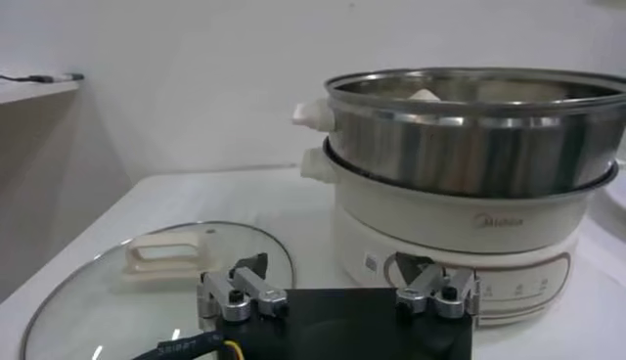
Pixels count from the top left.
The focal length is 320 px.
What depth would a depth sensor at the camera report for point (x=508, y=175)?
Around 23.9 cm.
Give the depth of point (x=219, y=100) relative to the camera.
Around 66.7 cm.
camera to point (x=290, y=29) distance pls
Around 61.9 cm.
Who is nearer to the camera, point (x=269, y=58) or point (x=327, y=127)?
Point (x=327, y=127).
